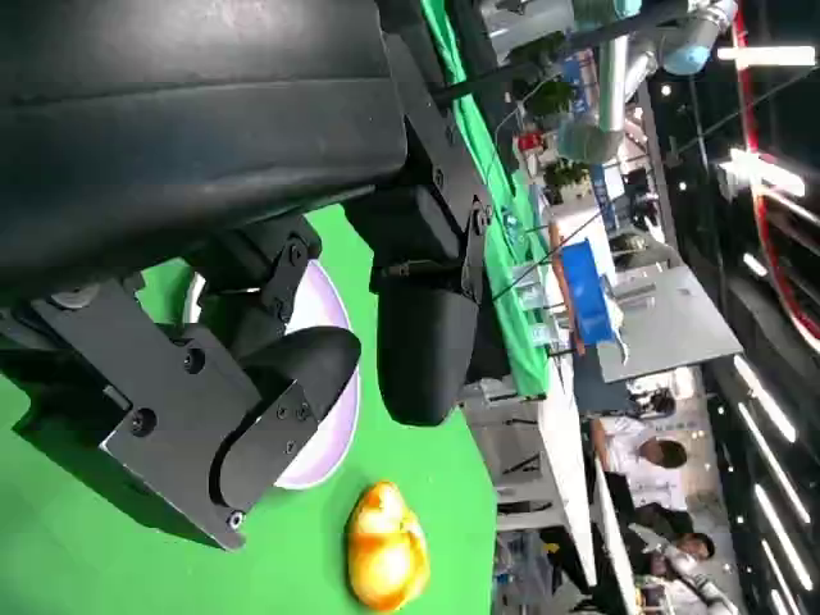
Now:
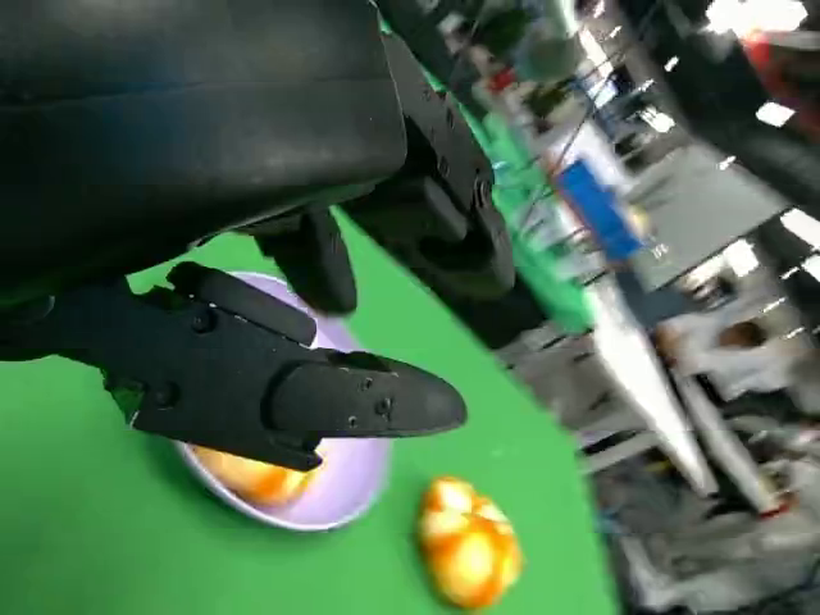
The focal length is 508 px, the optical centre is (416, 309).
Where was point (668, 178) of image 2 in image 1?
[653, 287]
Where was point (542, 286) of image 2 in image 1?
[516, 342]
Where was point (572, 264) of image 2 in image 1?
[546, 332]
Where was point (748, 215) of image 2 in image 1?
[708, 346]
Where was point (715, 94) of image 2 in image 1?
[712, 227]
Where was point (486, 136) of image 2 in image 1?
[510, 190]
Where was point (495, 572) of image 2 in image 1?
[406, 582]
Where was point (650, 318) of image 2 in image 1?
[593, 406]
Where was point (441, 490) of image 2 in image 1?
[382, 492]
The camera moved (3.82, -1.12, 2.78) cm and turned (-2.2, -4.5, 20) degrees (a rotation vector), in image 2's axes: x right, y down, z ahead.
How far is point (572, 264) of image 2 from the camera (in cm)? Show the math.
Match in image 1: (546, 332)
Lens distortion: small
With the camera's turn undone = (546, 332) rotated by (2.2, 4.5, -20) degrees = (585, 259)
Parallax in x = 585 - 572 = 13 px
Pixels from centre = 585 - 416 = 169 px
Depth = (focal length × move right - pixels from centre × move ahead) / parallax = (508 × 3.82 - 169 × 2.78) / 13 = (1940.56 - 469.82) / 13 = 1470.74 / 13 = 113.1 cm
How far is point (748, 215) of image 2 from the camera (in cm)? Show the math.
Match in image 1: (708, 346)
Lens distortion: small
With the camera's turn undone = (708, 346) rotated by (2.2, 4.5, -20) degrees = (755, 214)
Parallax in x = 755 - 748 = 7 px, too small to triangulate
Estimated depth ≈ 128.2 cm
